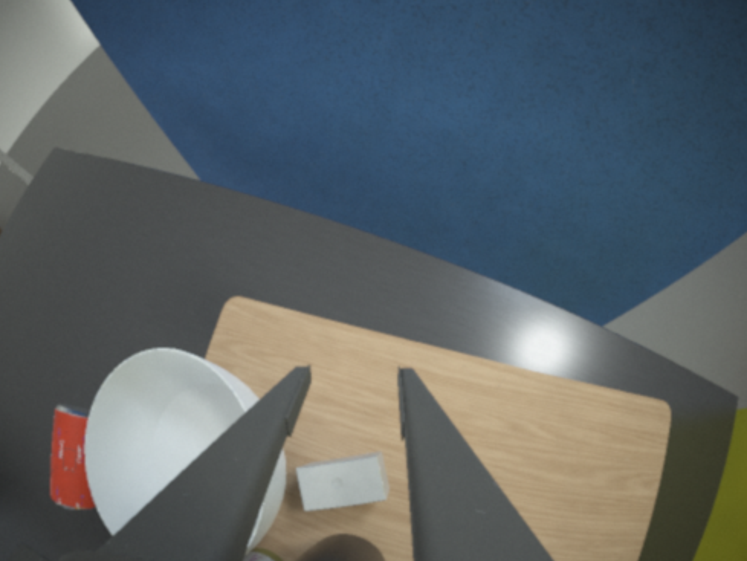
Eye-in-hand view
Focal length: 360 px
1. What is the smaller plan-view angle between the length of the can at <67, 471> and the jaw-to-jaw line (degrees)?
85°
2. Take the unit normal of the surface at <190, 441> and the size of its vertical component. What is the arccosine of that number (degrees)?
0°
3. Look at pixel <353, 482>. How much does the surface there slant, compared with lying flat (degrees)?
0°
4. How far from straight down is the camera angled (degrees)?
23°
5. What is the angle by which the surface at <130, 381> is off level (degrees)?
86°
